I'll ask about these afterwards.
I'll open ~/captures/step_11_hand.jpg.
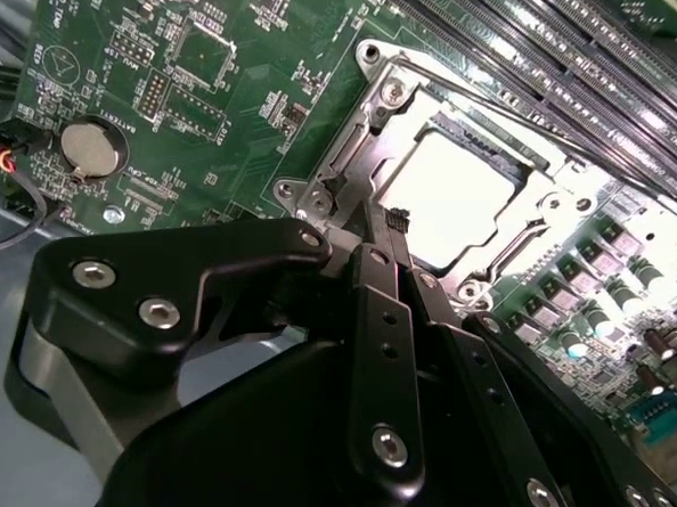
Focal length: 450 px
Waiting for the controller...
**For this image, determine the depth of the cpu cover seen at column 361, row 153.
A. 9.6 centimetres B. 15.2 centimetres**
B.

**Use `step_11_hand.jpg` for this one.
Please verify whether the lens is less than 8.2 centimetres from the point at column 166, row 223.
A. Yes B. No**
B.

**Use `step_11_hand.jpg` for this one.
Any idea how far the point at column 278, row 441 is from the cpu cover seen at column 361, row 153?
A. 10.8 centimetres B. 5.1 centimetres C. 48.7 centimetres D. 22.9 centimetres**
A.

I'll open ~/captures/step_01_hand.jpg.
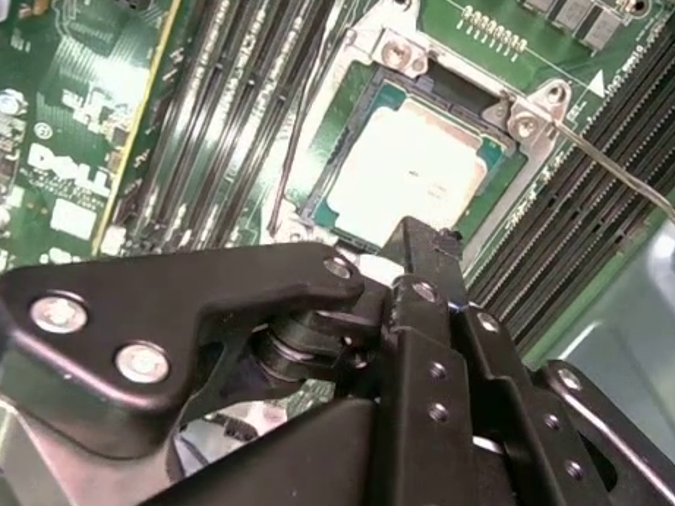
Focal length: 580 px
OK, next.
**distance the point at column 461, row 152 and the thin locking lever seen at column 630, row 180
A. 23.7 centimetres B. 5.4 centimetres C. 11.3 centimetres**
B.

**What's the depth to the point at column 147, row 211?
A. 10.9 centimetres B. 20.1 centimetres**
B.

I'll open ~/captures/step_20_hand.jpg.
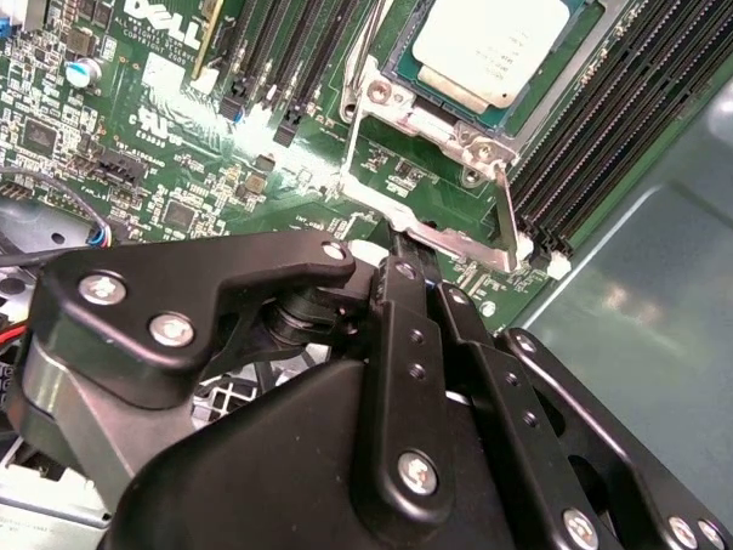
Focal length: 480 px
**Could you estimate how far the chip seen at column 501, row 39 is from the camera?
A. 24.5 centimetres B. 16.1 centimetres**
B.

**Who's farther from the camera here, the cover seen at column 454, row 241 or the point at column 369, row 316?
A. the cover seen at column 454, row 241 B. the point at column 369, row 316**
A.

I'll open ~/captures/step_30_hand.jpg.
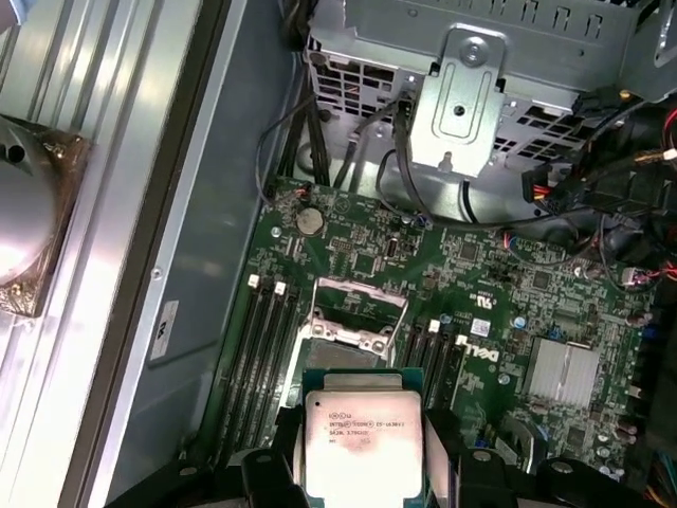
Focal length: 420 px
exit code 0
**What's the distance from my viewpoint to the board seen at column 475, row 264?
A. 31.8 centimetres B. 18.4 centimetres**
A.

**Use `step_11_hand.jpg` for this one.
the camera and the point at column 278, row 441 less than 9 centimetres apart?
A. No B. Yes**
B.

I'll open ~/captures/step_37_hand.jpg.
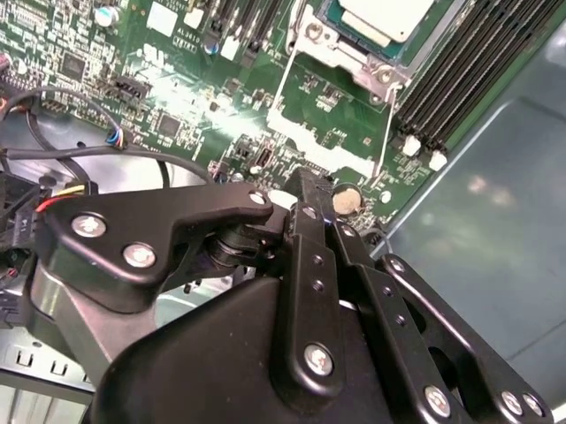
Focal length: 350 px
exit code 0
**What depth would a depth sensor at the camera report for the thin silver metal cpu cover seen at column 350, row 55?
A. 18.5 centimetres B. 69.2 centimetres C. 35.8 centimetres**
A.

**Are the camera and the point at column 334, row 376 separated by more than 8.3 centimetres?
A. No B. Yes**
A.

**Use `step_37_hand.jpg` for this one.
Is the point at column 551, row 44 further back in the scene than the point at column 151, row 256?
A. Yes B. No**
A.

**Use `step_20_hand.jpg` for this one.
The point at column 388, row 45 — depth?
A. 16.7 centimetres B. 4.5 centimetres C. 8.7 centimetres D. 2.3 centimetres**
A.

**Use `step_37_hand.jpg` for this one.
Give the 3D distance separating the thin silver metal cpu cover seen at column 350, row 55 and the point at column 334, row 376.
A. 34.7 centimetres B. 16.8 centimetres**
B.

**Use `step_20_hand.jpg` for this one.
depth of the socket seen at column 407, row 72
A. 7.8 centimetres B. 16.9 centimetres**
B.

